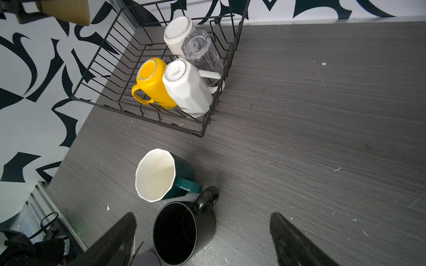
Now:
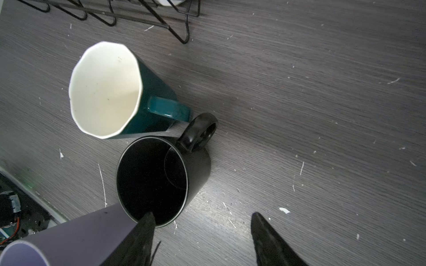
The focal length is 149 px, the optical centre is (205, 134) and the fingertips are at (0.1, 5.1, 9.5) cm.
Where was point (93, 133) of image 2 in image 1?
[145, 198]
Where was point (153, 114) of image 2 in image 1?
[179, 188]
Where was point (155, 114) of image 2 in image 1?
[180, 188]
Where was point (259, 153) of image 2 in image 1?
[251, 216]
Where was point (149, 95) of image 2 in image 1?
[178, 177]
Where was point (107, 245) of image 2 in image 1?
out of view
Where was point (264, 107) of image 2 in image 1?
[253, 182]
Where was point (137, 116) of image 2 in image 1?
[170, 189]
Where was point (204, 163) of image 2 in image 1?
[211, 222]
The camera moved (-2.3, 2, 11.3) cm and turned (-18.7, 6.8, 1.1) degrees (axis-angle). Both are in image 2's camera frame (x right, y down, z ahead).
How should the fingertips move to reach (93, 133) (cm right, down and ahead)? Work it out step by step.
Match in image 1: (145, 198)
Lens distortion: small
With the camera's turn undone = (145, 198) rotated by (18.7, -6.8, -1.1) degrees = (130, 149)
Parallax in x = 130 − 93 = 37 px
Pixels from centre = 130 − 205 = -75 px
Depth = (focal length × move right − pixels from centre × move ahead) ÷ parallax = (149 × (-2.3) − (-75) × 11.3) ÷ 37 = (-342.7 − (-847.5)) ÷ 37 = 504.8 ÷ 37 = 13.6 cm
Right of the camera ≈ -10.1 cm
Down from the camera ≈ 0.0 cm
Offset = (right, down, depth) − fingertips = (-10.1, 0.0, 13.6) − (0.1, 5.1, 9.5) = (-10.2, -5.1, 4.1) cm
Would the fingertips close on that exact spot? no
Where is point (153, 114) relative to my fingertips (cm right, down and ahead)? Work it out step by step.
Match in image 1: (179, 188)
Lens distortion: small, but non-square pixels can throw off triangulation
Estimated depth ≈ 15.1 cm
Right of the camera ≈ -5.2 cm
Down from the camera ≈ -1.8 cm
Offset = (right, down, depth) − fingertips = (-5.2, -1.8, 15.1) − (0.1, 5.1, 9.5) = (-5.3, -6.9, 5.6) cm
Would the fingertips close on that exact spot? no
